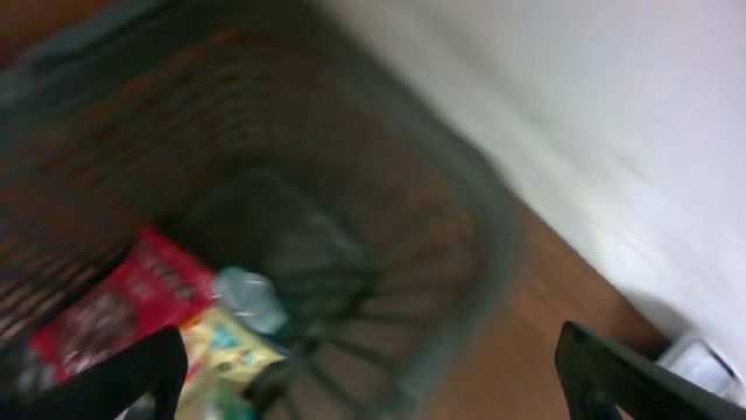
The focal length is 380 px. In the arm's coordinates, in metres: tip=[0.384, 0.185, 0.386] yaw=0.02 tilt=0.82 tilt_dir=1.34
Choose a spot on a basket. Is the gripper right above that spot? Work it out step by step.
Basket: pixel (467, 222)
Spot straight below the gripper: (290, 340)
Error right in the picture ≈ 0.223 m
Error up in the picture ≈ 0.154 m
Picture right, in the arm's axes = (cos(yaw), sin(yaw)) = (cos(0.02), sin(0.02)) = (1.000, 0.020)
Picture up, in the arm's axes = (-sin(yaw), cos(yaw)) = (-0.020, 1.000)
Move = error right * picture right + error up * picture up = 0.223 * (1.000, 0.020) + 0.154 * (-0.020, 1.000) = (0.220, 0.158) m
Target = tip + move = (0.384, 0.185) + (0.220, 0.158) = (0.604, 0.343) m
Length of the move = sqrt(0.220^2 + 0.158^2) = 0.271 m
Lined up (within 0.02 m)? 0.271 >= 0.02, so no
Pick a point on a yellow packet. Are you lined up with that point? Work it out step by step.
Yellow packet: pixel (227, 349)
Spot straight below the gripper: (290, 340)
Error right in the picture ≈ -0.063 m
Error up in the picture ≈ -0.009 m
Picture right, in the arm's axes = (cos(yaw), sin(yaw)) = (cos(0.02), sin(0.02)) = (1.000, 0.020)
Picture up, in the arm's axes = (-sin(yaw), cos(yaw)) = (-0.020, 1.000)
Move = error right * picture right + error up * picture up = -0.063 * (1.000, 0.020) + (-0.009) * (-0.020, 1.000) = (-0.063, -0.010) m
Target = tip + move = (0.384, 0.185) + (-0.063, -0.010) = (0.321, 0.175) m
Length of the move = sqrt((-0.063)^2 + (-0.010)^2) = 0.064 m
Lined up (within 0.02 m)? 0.064 >= 0.02, so no
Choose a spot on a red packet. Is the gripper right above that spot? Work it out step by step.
Red packet: pixel (122, 296)
Spot straight below the gripper: (290, 340)
Error right in the picture ≈ -0.168 m
Error up in the picture ≈ 0.038 m
Picture right, in the arm's axes = (cos(yaw), sin(yaw)) = (cos(0.02), sin(0.02)) = (1.000, 0.020)
Picture up, in the arm's axes = (-sin(yaw), cos(yaw)) = (-0.020, 1.000)
Move = error right * picture right + error up * picture up = -0.168 * (1.000, 0.020) + 0.038 * (-0.020, 1.000) = (-0.169, 0.035) m
Target = tip + move = (0.384, 0.185) + (-0.169, 0.035) = (0.215, 0.220) m
Length of the move = sqrt((-0.169)^2 + 0.035^2) = 0.173 m
Lined up (within 0.02 m)? 0.173 >= 0.02, so no
